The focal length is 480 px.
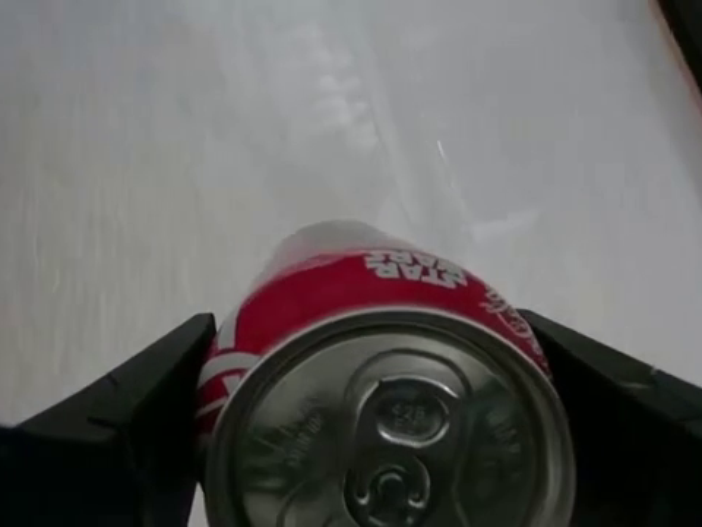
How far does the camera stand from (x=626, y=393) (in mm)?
77

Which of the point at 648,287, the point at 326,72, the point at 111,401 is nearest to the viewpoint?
the point at 111,401

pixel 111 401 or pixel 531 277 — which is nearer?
pixel 111 401

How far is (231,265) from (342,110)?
11.1 cm

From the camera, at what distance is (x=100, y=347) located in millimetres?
251

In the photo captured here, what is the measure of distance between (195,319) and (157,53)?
26.0cm

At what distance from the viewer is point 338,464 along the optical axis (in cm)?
7.1

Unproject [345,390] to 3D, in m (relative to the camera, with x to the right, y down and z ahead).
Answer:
(-0.001, 0.019, 0.071)

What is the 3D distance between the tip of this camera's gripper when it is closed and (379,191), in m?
0.166

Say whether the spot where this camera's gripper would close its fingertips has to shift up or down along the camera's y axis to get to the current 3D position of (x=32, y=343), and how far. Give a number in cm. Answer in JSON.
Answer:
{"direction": "down", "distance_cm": 2.6}

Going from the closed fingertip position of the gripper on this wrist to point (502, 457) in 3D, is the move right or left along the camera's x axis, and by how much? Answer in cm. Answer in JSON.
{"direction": "right", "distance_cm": 1.9}

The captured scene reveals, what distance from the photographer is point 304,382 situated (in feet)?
0.232

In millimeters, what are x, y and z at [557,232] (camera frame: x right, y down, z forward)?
(108, -16, 255)

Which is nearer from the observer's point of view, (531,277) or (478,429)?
(478,429)

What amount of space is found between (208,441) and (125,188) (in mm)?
242

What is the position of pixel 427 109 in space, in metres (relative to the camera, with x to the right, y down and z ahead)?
(0.044, -0.089, 0.275)

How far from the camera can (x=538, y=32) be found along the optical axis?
283 millimetres

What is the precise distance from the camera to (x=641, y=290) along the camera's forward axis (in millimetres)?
246

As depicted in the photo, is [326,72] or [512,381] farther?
[326,72]

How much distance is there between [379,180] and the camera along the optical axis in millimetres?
266

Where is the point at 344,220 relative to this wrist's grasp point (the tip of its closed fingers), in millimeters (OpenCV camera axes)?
(-8, -42, 152)

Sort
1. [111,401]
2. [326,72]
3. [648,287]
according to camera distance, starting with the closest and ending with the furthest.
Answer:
[111,401]
[648,287]
[326,72]

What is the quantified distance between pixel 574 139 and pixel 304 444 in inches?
9.94

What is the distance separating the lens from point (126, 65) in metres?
0.294

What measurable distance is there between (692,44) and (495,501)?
309 mm

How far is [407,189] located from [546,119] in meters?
0.087

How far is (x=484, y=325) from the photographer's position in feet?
0.237
